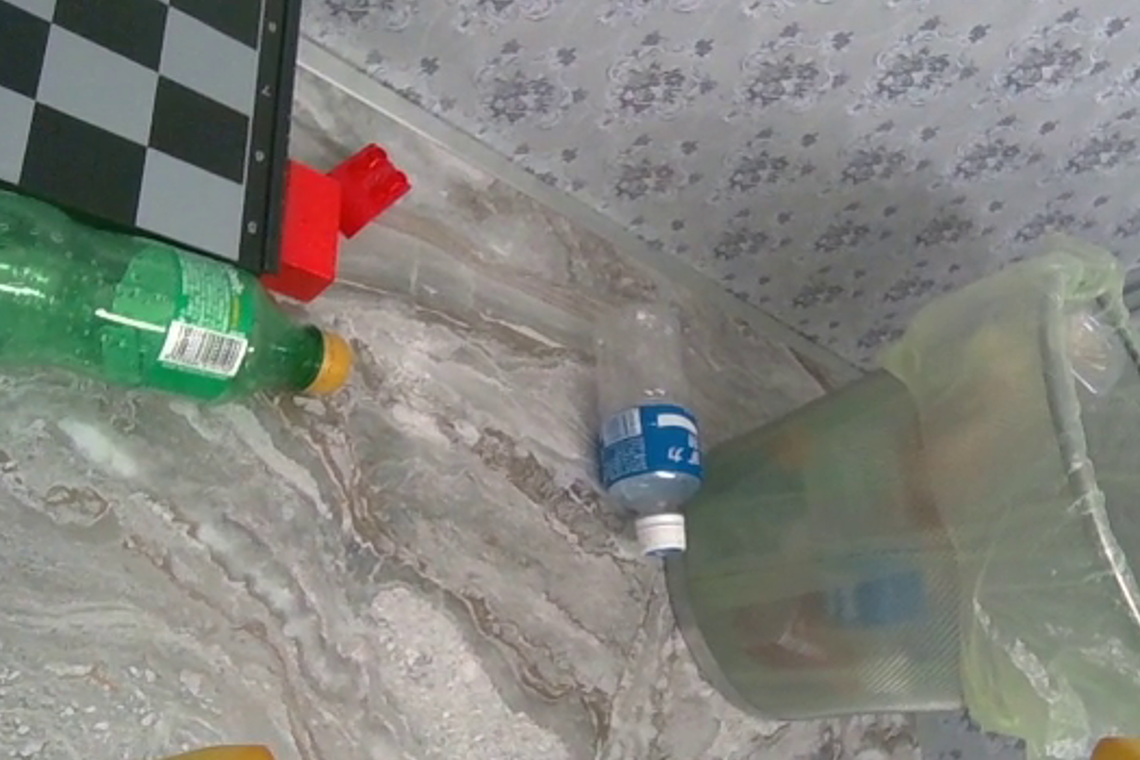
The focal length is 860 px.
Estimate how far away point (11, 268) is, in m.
0.293
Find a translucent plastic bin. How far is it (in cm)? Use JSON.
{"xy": [976, 528], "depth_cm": 42.3}
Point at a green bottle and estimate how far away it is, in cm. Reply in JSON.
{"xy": [59, 294], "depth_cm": 30.5}
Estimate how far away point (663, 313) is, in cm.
57.0
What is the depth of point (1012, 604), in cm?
41.1
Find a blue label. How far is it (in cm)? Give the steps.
Pixel: (652, 437)
Edge pixels: (599, 449), (698, 437)
Size in the image = √((698 - 599)² + (449 - 437)²) = 100 px
Real size ≈ 6.4 cm
Distance from the camera = focal length × real size / size in the image = 860 × 6.4 / 100 = 55.0 cm
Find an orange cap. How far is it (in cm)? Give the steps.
Pixel: (335, 370)
Edge pixels: (324, 394), (341, 338)
Size in the image = √((341 - 324)² + (394 - 338)²) = 59 px
Real size ≈ 2.8 cm
Distance from the camera = focal length × real size / size in the image = 860 × 2.8 / 59 = 40.8 cm
